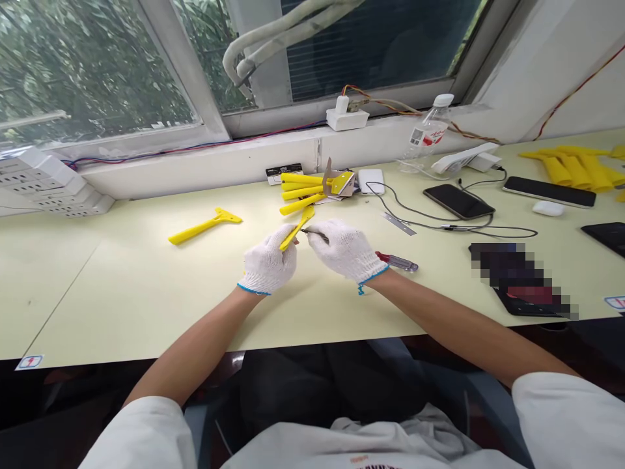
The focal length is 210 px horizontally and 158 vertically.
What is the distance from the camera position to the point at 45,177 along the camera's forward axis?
438 mm

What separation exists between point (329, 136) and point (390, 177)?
0.23 meters

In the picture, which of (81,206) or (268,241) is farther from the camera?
(81,206)

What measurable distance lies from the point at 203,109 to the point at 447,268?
2.441 ft

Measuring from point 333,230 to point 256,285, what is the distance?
0.561 ft

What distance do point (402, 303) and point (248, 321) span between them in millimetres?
256

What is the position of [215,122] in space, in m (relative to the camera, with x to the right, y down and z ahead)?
(-0.266, -0.404, 0.533)

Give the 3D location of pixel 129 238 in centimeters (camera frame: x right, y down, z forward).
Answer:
(-51.7, 1.6, 51.1)

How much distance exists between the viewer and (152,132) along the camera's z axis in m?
0.53

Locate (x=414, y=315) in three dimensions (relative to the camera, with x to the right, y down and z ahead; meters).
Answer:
(0.142, 0.155, 0.322)

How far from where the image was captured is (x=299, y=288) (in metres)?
0.39

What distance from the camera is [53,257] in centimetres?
44.1

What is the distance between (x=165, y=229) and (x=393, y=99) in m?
0.78

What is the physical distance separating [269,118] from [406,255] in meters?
0.61

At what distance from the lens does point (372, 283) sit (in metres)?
0.32

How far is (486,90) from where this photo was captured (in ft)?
1.96

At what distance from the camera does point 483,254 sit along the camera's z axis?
44.8 cm

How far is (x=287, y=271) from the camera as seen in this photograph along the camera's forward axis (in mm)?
333

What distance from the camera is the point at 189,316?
469 millimetres
